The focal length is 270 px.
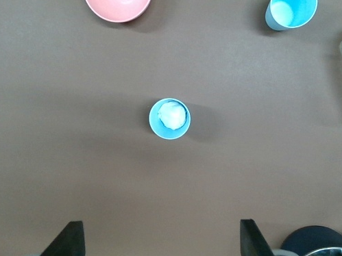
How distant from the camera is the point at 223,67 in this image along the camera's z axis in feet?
1.802

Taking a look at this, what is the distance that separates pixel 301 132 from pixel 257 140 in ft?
0.309

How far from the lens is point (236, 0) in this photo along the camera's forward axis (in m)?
0.523

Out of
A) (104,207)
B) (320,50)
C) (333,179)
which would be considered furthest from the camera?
(104,207)

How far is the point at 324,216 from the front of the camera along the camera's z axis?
577 millimetres

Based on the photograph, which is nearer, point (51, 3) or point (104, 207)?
point (51, 3)

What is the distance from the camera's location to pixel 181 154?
593 millimetres

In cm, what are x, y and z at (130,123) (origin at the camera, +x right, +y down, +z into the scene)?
(-8.9, -1.1, 59.5)

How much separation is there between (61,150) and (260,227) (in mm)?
494

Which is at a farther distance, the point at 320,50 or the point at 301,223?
the point at 301,223

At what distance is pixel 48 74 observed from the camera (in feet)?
1.962

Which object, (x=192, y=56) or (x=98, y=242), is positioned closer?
(x=192, y=56)

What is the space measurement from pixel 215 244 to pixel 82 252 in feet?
1.761

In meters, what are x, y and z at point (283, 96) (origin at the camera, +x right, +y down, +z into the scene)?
(0.235, -0.067, 0.544)

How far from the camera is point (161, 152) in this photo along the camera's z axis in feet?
1.962

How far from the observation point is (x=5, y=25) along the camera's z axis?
590mm

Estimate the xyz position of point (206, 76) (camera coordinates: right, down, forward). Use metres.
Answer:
(0.076, -0.108, 0.557)

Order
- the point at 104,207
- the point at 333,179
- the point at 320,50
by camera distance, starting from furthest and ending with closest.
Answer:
the point at 104,207
the point at 333,179
the point at 320,50

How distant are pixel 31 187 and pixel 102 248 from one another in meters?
0.230

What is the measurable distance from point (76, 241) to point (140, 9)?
1.583ft

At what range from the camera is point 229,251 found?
620 mm

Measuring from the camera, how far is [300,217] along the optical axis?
0.585m

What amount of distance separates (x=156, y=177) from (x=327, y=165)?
37.5 cm
